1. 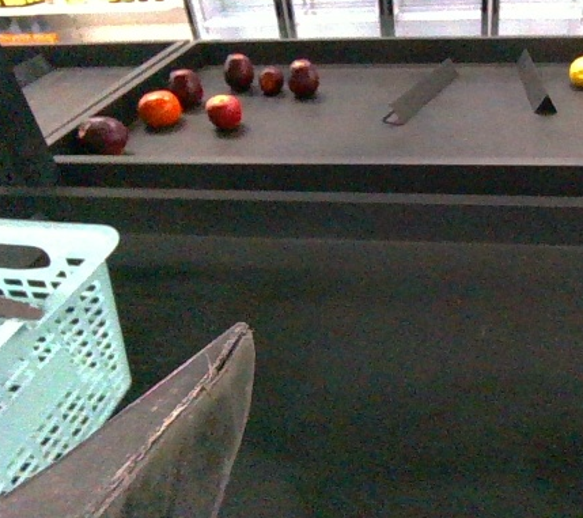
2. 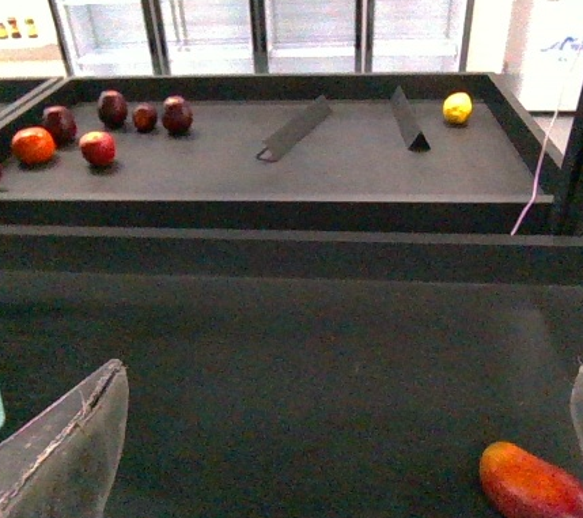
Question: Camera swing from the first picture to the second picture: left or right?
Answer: Right

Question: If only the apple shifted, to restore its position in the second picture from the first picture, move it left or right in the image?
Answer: Left

